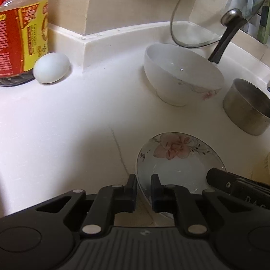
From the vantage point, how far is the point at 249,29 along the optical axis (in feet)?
1.58

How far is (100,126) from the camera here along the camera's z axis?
213mm

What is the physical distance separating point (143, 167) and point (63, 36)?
9.55 inches

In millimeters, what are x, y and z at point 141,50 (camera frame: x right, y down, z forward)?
(13, -191, 377)

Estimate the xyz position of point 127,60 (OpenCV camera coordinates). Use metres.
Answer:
(-0.015, -0.145, 0.331)

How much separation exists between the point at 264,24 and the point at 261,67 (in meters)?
0.16

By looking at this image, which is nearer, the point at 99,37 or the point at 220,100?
the point at 99,37

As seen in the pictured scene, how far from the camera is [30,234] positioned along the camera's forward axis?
0.171 ft

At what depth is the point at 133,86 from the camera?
0.28 metres

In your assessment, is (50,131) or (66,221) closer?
(66,221)

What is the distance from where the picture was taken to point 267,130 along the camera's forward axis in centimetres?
30.2

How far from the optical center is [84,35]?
0.794ft

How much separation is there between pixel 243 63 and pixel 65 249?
66.4 centimetres

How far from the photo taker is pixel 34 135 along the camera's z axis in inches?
7.24

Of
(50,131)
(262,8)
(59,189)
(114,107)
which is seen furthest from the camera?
(262,8)

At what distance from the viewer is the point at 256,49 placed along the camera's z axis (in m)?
0.46

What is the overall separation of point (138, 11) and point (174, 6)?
0.564 feet

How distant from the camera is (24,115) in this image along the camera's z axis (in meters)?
0.20

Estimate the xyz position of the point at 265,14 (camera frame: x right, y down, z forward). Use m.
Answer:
(0.421, -0.398, 0.374)

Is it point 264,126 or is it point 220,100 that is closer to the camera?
point 264,126

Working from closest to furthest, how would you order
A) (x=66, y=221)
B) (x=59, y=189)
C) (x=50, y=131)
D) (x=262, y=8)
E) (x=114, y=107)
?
(x=66, y=221), (x=59, y=189), (x=50, y=131), (x=114, y=107), (x=262, y=8)

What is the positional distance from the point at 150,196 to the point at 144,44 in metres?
0.34

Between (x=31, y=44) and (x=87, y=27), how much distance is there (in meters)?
0.09
